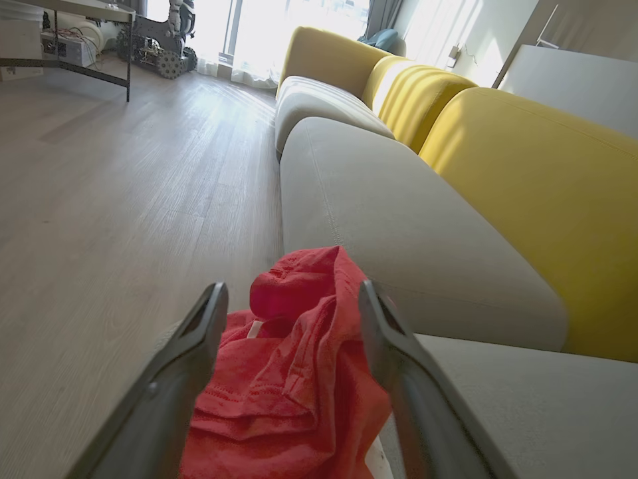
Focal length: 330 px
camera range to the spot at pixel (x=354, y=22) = 329 cm.
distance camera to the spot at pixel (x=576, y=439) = 39 cm.
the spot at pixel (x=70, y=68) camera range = 179 cm.
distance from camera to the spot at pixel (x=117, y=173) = 122 cm.
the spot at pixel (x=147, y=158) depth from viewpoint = 140 cm.
